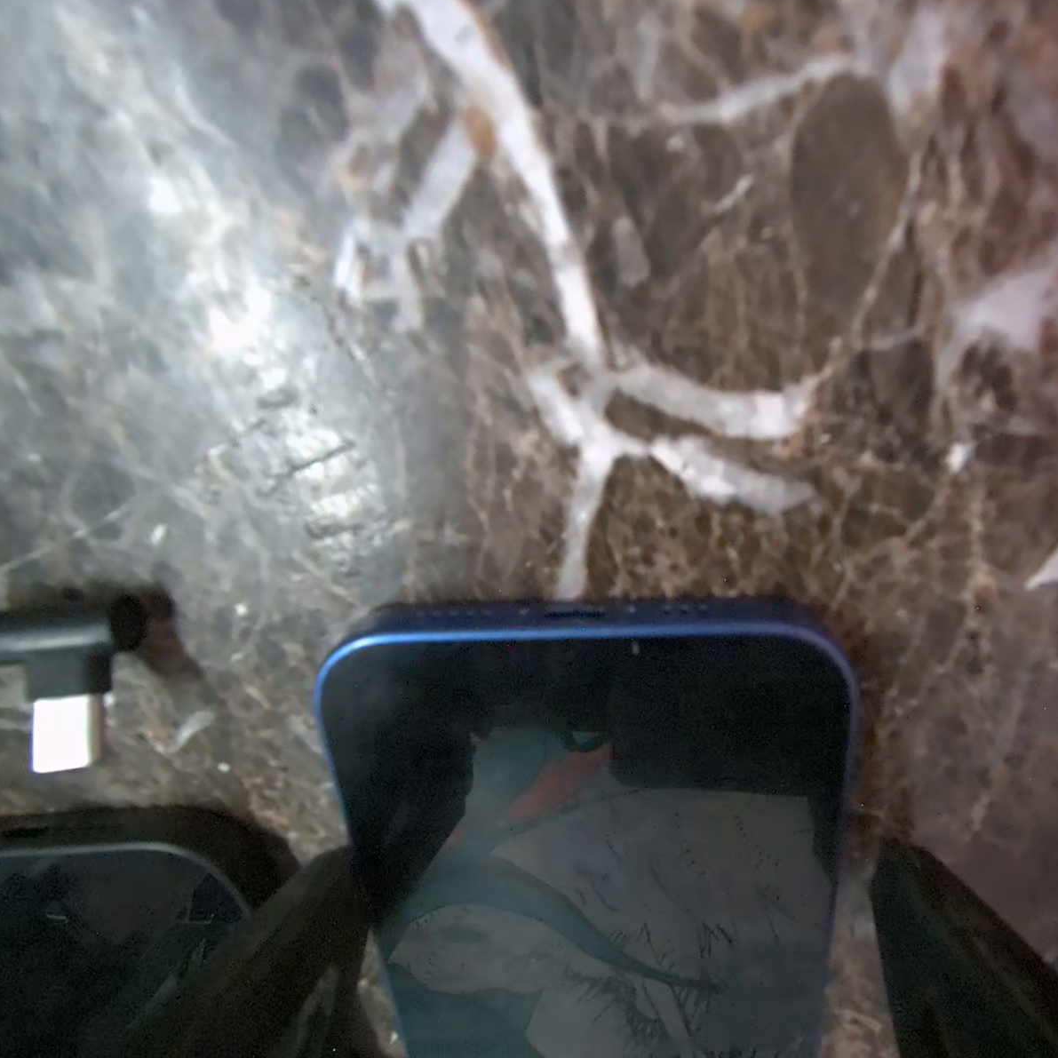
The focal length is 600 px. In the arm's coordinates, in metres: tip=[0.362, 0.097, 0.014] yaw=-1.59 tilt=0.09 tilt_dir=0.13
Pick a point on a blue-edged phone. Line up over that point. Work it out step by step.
Blue-edged phone: at (584, 721)
Where the gripper would land: (618, 880)
Error right in the image ≈ -0.005 m
Error up in the image ≈ 0.033 m
Image right, in the arm's axes = (cos(yaw), sin(yaw)) = (cos(-1.59), sin(-1.59)) = (-0.019, -1.000)
Image up, in the arm's axes = (-sin(yaw), cos(yaw)) = (1.000, -0.019)
Move = error right × image right + error up × image up = -0.005 × (-0.019, -1.000) + 0.033 × (1.000, -0.019) = (0.033, 0.004) m
New position = tip + move = (0.362, 0.097) + (0.033, 0.004) = (0.395, 0.101) m
Length of the move = √(0.033² + 0.004²) = 0.033 m
Lined up before moving (within 0.02 m)? 0.033 ≥ 0.02, so no
